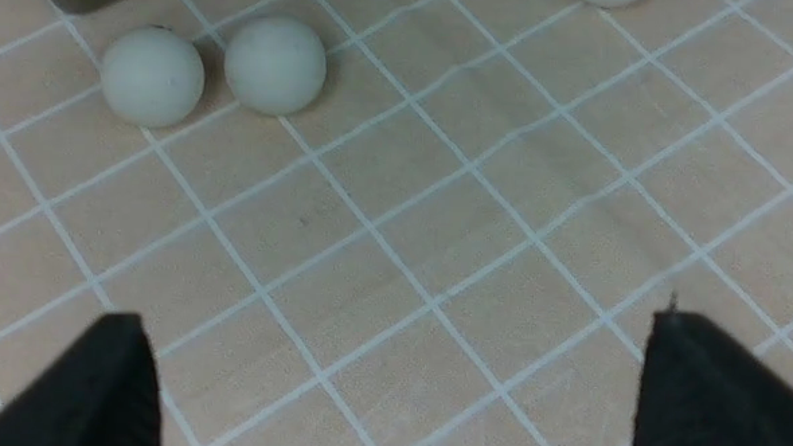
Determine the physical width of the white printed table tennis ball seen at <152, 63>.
38 millimetres

